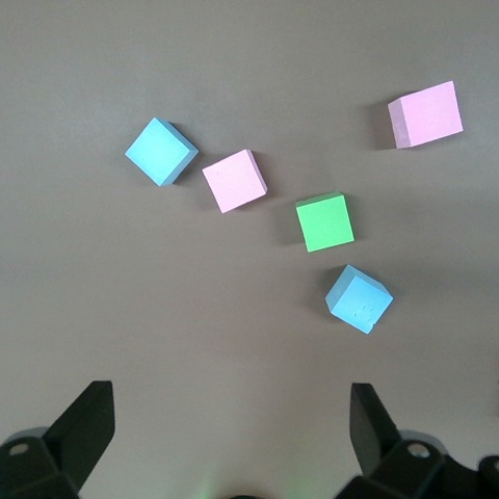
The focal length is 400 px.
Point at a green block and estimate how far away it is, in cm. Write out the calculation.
Location: (321, 213)
Opposite edges: (301, 227), (347, 215)
Size in the image = sqrt((347 - 301)^2 + (227 - 215)^2) = 48 px
True size ≈ 5.8 cm
Depth = focal length * true size / size in the image = 400 * 5.8 / 48 = 48.3 cm
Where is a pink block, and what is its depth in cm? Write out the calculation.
Location: (425, 114)
Opposite edges: (418, 91), (432, 139)
Size in the image = sqrt((432 - 418)^2 + (139 - 91)^2) = 50 px
True size ≈ 5.8 cm
Depth = focal length * true size / size in the image = 400 * 5.8 / 50 = 46.4 cm
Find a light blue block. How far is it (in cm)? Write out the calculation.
Location: (359, 298)
Opposite edges: (335, 284), (381, 315)
Size in the image = sqrt((381 - 335)^2 + (315 - 284)^2) = 55 px
True size ≈ 7.3 cm
Depth = focal length * true size / size in the image = 400 * 7.3 / 55 = 53.1 cm
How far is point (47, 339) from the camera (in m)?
0.638
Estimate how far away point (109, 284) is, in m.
0.610
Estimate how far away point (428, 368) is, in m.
0.612
